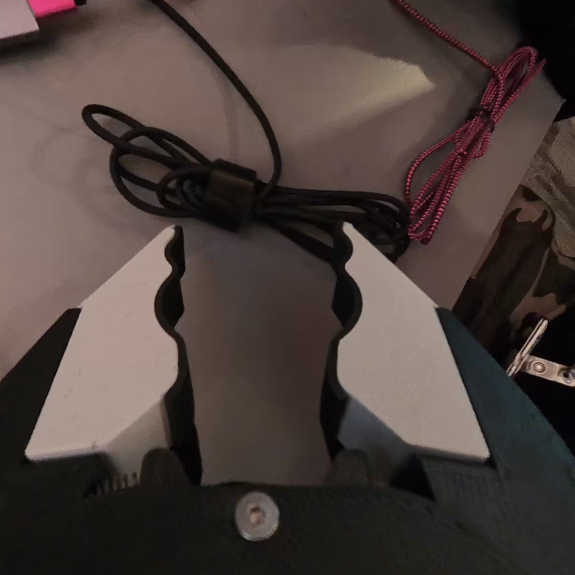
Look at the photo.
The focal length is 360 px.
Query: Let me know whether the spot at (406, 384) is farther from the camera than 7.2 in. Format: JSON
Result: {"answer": false}
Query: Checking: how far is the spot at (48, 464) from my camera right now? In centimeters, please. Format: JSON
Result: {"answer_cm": 5.8}
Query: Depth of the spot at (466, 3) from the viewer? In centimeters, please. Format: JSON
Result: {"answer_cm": 25.0}
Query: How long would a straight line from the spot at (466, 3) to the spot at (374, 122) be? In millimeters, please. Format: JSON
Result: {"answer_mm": 118}
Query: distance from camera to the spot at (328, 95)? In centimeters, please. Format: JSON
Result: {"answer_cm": 21.3}
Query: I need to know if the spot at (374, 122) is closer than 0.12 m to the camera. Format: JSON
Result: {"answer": false}
